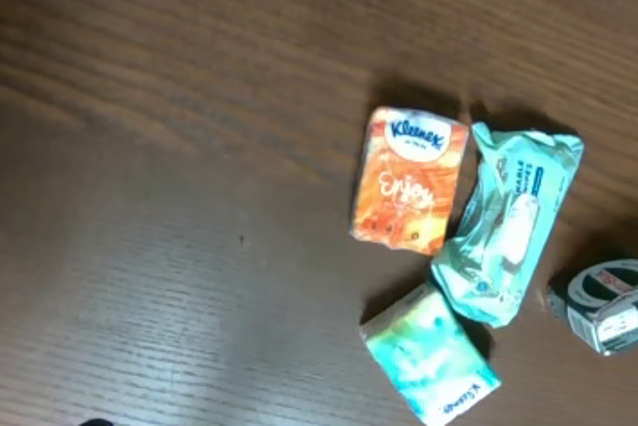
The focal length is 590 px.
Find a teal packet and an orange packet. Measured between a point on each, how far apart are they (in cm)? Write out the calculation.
Teal packet: pixel (486, 263), depth: about 32.8 cm
Orange packet: pixel (417, 141), depth: about 31.3 cm
Difference in the image plane: about 7.6 cm
Depth difference = 32.8 - 31.3 = 1.5 cm
Total distance = sqrt(difference in the image plane^2 + depth difference^2) = sqrt(7.6^2 + 1.5^2) = 7.7 cm
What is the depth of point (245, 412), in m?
0.354
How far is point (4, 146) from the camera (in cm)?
30.2
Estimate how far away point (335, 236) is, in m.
0.344
